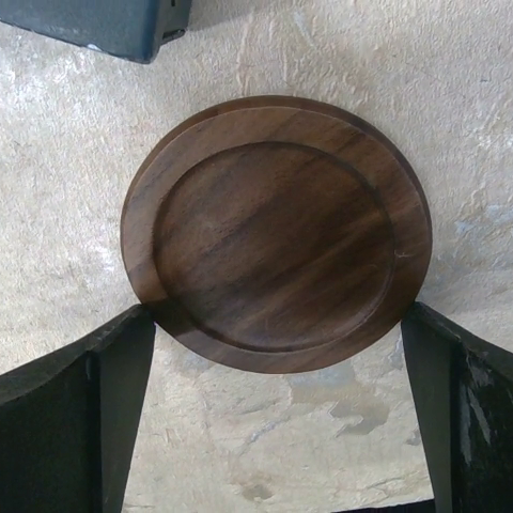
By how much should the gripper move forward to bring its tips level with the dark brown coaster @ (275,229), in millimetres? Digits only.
7
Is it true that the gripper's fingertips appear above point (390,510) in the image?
yes
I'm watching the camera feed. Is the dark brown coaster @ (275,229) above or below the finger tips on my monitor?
above
